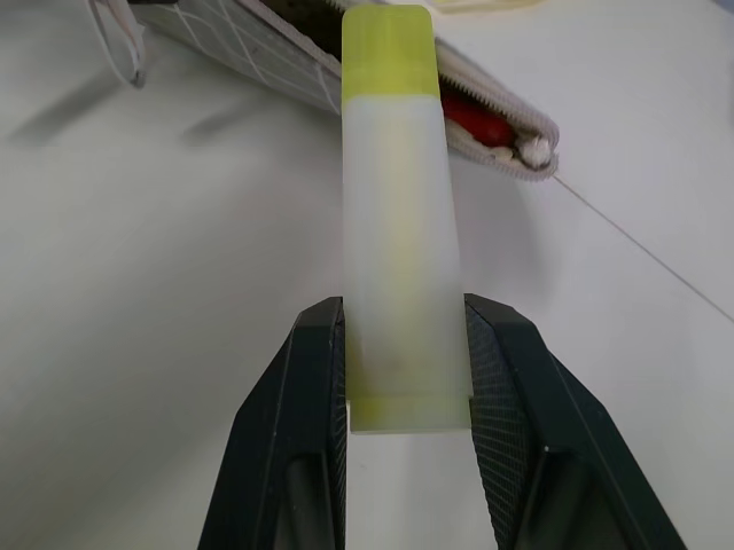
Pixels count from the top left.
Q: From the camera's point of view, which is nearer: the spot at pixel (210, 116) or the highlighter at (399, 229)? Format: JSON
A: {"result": "highlighter at (399, 229)"}
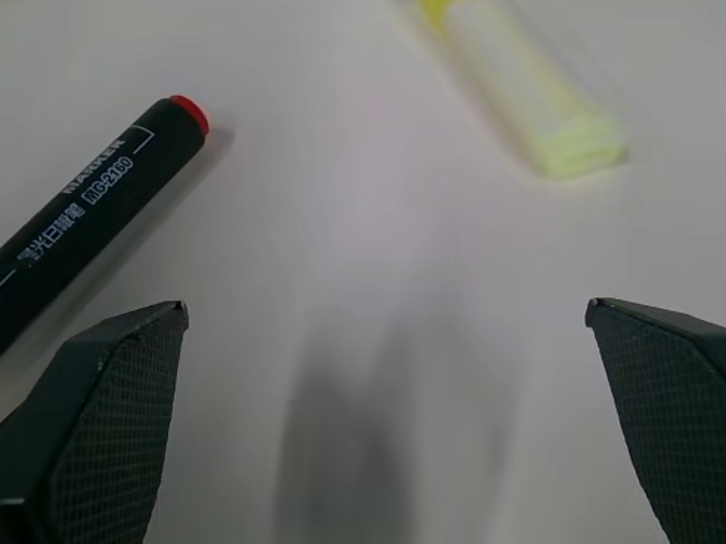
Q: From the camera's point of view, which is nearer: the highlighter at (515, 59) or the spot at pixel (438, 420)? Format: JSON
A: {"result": "spot at pixel (438, 420)"}
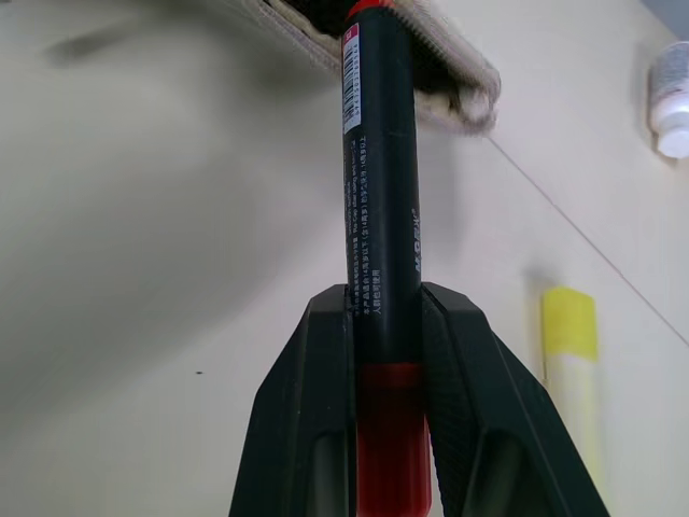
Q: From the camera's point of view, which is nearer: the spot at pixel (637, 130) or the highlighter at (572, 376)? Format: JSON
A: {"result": "highlighter at (572, 376)"}
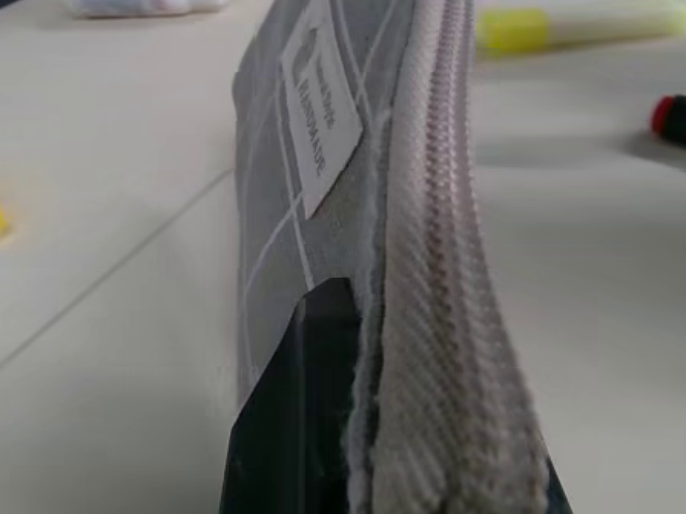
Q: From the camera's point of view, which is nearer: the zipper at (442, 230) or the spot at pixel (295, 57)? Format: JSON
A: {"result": "zipper at (442, 230)"}
